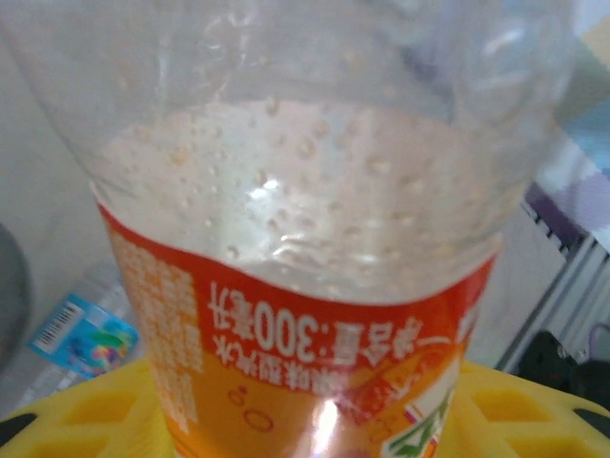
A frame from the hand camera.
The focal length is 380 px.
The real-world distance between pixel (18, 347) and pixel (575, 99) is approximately 72.3 cm.
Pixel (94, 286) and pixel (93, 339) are 4.3 cm apart.
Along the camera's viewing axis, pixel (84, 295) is 29.7 cm out.
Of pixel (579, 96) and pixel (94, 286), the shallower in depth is pixel (94, 286).
